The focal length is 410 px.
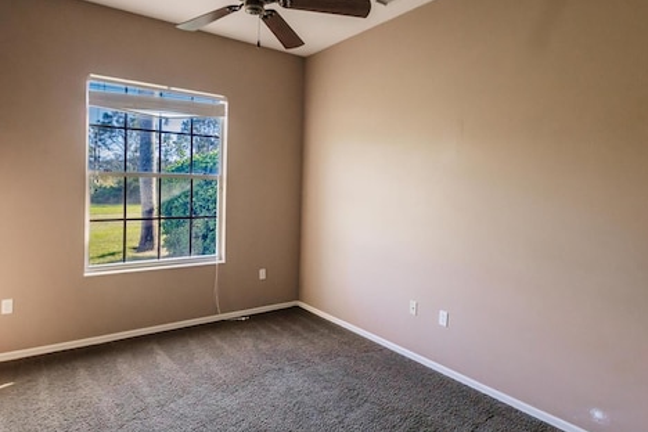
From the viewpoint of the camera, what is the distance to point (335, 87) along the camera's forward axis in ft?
13.7

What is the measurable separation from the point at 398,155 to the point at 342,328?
5.91 feet

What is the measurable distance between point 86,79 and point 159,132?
2.43ft

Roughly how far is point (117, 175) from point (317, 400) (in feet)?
8.29

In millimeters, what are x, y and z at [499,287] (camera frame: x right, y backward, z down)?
(1191, -2850, 478)

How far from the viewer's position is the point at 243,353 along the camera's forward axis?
3.42 meters

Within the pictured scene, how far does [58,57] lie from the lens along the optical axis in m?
3.13

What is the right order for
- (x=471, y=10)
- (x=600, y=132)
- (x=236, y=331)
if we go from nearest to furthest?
(x=600, y=132)
(x=471, y=10)
(x=236, y=331)

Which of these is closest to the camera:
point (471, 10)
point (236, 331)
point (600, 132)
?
point (600, 132)

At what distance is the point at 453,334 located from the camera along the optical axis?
3142mm

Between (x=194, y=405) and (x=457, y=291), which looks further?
(x=457, y=291)

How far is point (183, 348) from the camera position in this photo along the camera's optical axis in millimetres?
3471

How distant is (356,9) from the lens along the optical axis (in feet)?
7.17

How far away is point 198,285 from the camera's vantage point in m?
4.04

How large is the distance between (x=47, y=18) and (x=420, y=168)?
3.21 metres

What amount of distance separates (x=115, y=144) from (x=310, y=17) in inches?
81.7

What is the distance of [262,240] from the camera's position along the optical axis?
446 centimetres

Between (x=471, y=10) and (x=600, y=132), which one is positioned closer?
(x=600, y=132)

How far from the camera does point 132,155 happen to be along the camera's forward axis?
3.63 metres

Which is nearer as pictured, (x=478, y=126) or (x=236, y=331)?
(x=478, y=126)

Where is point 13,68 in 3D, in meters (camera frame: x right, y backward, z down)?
(-2.38, -2.95, -1.13)

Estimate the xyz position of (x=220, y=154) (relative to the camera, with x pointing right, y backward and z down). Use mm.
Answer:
(-1081, -4163, -651)

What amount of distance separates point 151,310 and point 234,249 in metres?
0.98
